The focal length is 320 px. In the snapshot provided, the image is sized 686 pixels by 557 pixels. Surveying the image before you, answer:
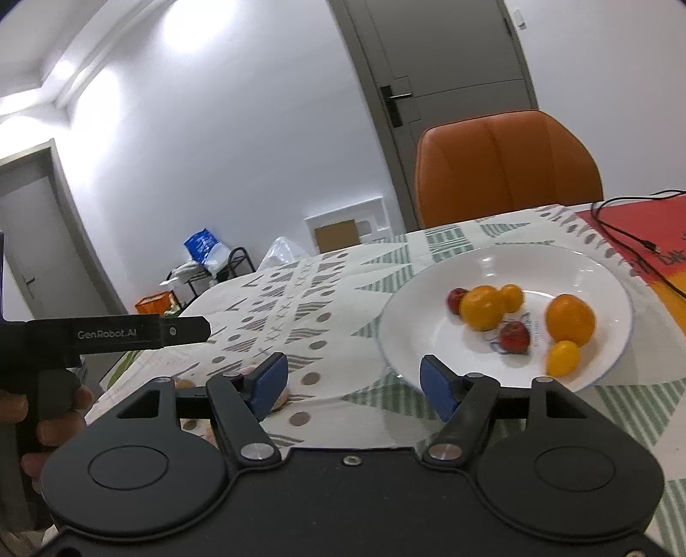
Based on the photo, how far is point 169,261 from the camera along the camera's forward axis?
215.5 cm

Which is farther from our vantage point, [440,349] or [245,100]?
[245,100]

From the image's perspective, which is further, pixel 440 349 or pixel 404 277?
pixel 404 277

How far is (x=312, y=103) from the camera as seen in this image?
1.506m

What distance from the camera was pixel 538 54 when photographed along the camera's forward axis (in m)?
1.016

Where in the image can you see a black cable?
(622, 234)

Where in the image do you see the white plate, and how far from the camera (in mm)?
(429, 296), 299 mm

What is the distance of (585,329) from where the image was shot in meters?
0.180

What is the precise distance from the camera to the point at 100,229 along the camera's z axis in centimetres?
211.8

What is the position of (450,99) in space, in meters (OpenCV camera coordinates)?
(0.496, -0.933, 1.378)

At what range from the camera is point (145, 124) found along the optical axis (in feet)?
5.433

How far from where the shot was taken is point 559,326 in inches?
7.57

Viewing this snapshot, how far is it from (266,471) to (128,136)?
2.551 m

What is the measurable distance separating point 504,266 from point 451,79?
148.9 cm

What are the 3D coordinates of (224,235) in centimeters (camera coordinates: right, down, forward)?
(-84.1, -31.3, 197.2)

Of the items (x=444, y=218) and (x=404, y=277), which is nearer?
(x=404, y=277)

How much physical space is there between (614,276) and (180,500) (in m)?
0.291

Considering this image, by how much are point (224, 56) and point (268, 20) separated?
1.092ft

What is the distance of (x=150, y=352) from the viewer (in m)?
0.441
